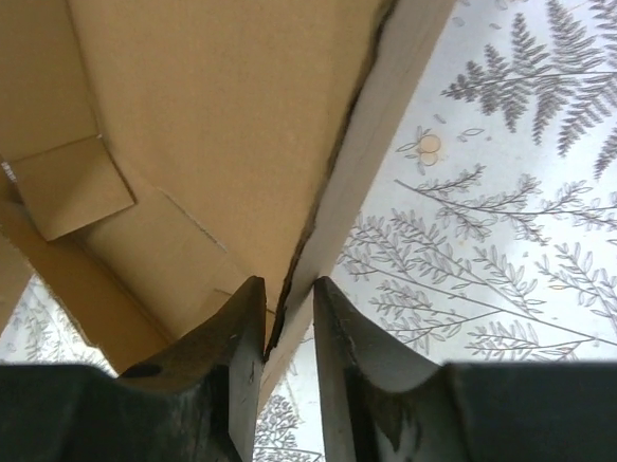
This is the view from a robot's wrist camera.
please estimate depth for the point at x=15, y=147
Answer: around 22.2cm
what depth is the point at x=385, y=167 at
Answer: around 24.4cm
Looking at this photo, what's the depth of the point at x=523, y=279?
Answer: around 22.1cm
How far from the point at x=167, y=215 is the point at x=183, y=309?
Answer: around 5.1cm
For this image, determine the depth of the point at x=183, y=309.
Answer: around 23.9cm
